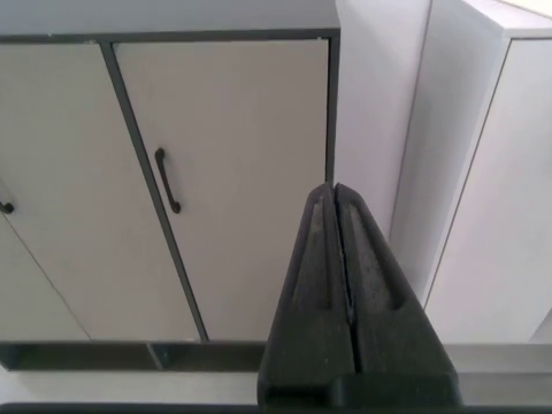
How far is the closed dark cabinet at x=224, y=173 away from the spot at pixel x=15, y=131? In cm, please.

21.5 centimeters

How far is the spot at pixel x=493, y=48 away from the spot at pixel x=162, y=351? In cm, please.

67.4 centimeters

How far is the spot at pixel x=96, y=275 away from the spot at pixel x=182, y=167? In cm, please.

23.5 centimeters

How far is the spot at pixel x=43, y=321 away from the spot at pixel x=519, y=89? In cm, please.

72.5 centimeters

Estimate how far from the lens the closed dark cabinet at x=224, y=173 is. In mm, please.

422 millimeters

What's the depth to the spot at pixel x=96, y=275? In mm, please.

541 millimeters

